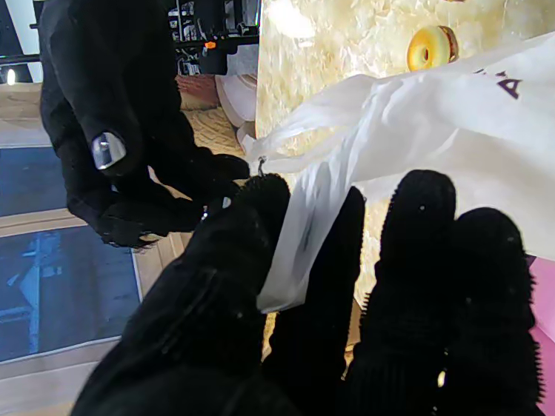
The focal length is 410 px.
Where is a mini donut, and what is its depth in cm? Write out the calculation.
Position in the image: (433, 46)
Opposite edges: (408, 50), (457, 43)
Apparent size = sqrt((457 - 408)**2 + (50 - 43)**2) = 49 px
Actual size ~ 5.0 cm
Depth = focal length * actual size / apparent size = 410 * 5.0 / 49 = 41.8 cm
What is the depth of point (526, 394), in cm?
8.1
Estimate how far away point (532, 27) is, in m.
0.293
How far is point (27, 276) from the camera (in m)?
0.583
